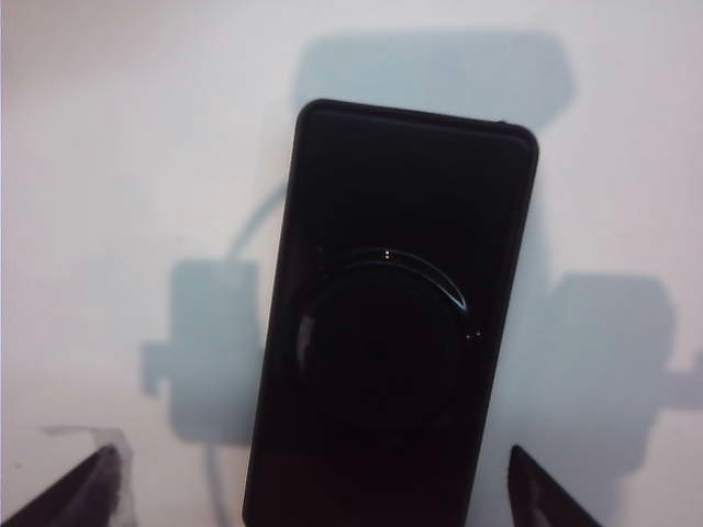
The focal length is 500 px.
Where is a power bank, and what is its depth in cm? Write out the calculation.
Position in the image: (395, 307)
Edge pixels: (271, 310), (500, 341)
Apparent size = √((500 - 271)² + (341 - 310)²) = 231 px
True size ≈ 7.1 cm
Distance from the camera = focal length × true size / apparent size = 500 × 7.1 / 231 = 15.4 cm
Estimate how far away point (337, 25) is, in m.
0.159
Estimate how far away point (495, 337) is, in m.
0.151
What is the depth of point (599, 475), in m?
0.165
